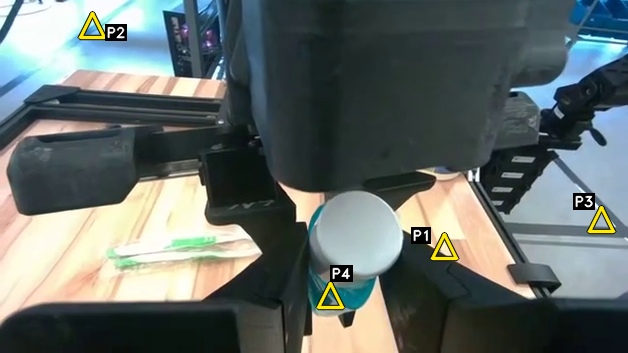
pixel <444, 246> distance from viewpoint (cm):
42.1
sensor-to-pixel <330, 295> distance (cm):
9.3
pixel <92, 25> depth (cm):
306.5
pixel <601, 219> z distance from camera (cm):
178.5
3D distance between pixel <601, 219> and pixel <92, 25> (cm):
436.9
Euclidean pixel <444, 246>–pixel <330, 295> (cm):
37.2
